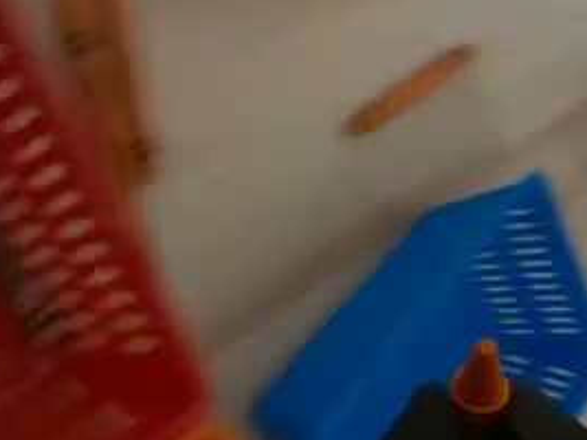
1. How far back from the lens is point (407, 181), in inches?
It's roughly 12.7 inches from the lens.
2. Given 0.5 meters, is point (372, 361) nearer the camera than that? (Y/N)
Y.
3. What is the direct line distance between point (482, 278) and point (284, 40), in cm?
Straight line: 14.5 centimeters.
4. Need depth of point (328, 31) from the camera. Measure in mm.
About 294 millimeters.
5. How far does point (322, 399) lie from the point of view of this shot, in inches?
Roughly 9.5 inches.
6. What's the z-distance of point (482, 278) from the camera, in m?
It's roughly 0.338 meters from the lens.
